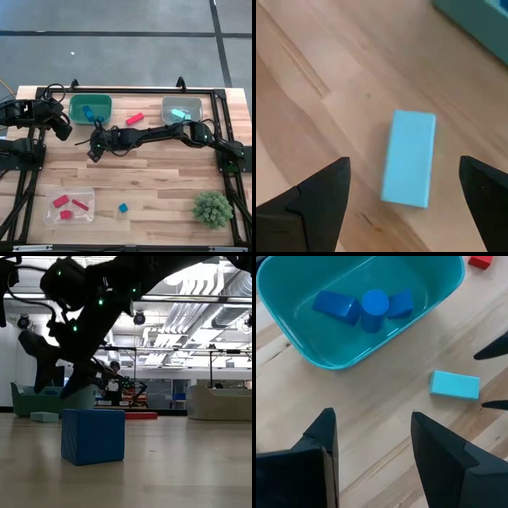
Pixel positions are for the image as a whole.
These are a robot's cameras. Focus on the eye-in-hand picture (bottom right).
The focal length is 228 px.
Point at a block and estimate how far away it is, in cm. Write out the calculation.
Pixel: (454, 385)
Endpoints: (429, 381), (479, 389)
Size in pixels = √((479 - 429)² + (389 - 381)²) = 51 px
True size ≈ 6.5 cm
Depth = focal length × true size / size in pixels = 228 × 6.5 / 51 = 29.1 cm
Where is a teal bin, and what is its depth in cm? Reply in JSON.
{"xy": [336, 343], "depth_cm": 30.6}
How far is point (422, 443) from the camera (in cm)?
8.8
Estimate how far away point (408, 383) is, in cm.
30.5
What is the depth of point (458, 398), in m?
0.298
